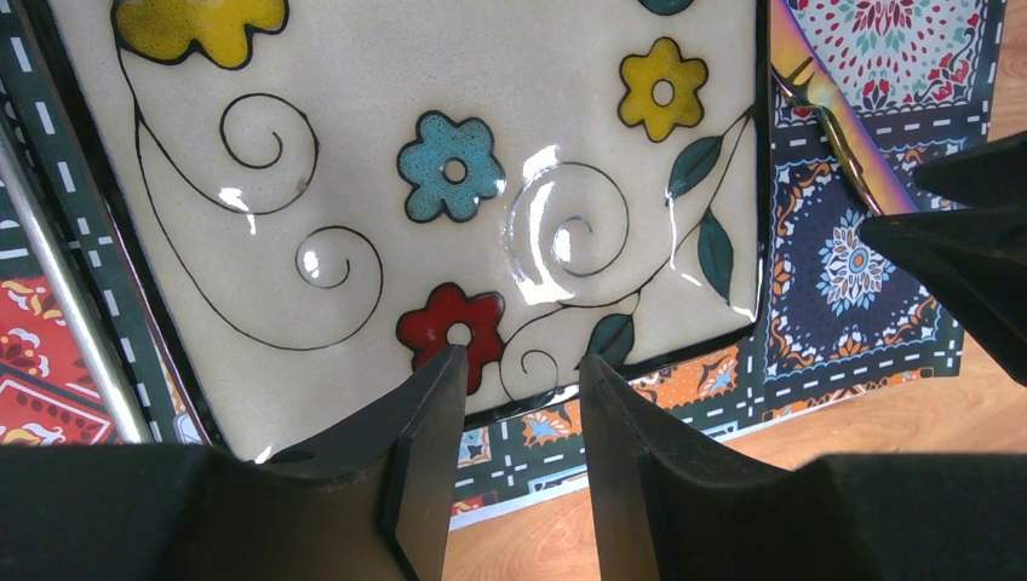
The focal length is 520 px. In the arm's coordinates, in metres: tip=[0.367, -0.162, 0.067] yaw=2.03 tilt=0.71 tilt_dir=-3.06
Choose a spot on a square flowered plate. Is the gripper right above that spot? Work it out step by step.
Square flowered plate: pixel (422, 176)
Spot straight below the gripper: (487, 322)
Offset right in the picture ≈ -0.022 m
Offset up in the picture ≈ 0.051 m
Picture right, in the arm's axes = (cos(yaw), sin(yaw)) = (cos(2.03), sin(2.03)) = (-0.443, 0.896)
Picture up, in the arm's axes = (-sin(yaw), cos(yaw)) = (-0.896, -0.443)
Move = offset right · picture right + offset up · picture up = -0.022 · (-0.443, 0.896) + 0.051 · (-0.896, -0.443) = (-0.036, -0.042) m
New position = tip + move = (0.367, -0.162) + (-0.036, -0.042) = (0.331, -0.204) m
Distance to move = √((-0.036)² + (-0.042)²) = 0.055 m
Lined up (within 0.02 m)? 0.055 ≥ 0.02, so no
